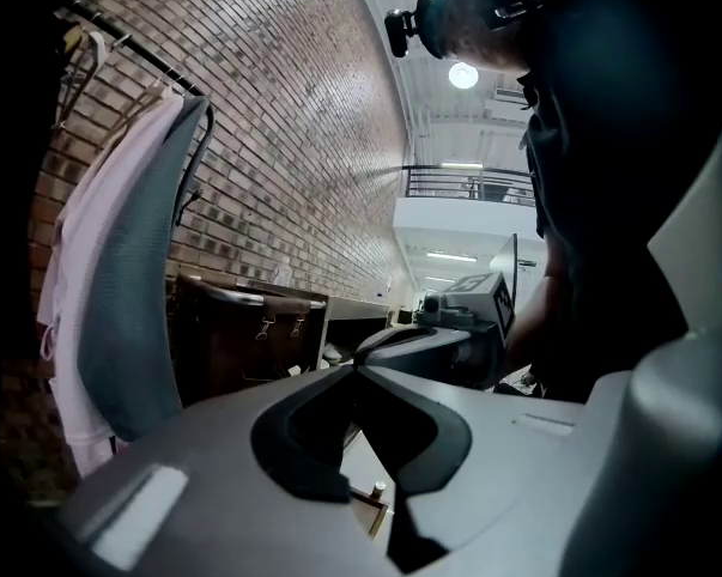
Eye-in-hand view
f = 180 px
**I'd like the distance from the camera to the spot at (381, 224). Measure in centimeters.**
~249.2 cm

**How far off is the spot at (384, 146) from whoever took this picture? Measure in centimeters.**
~220.0 cm

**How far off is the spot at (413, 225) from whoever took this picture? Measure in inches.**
~117.9 in

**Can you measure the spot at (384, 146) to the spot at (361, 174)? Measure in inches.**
~43.5 in

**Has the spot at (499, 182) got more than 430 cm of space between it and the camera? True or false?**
False

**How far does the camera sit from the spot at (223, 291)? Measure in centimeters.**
~30.4 cm

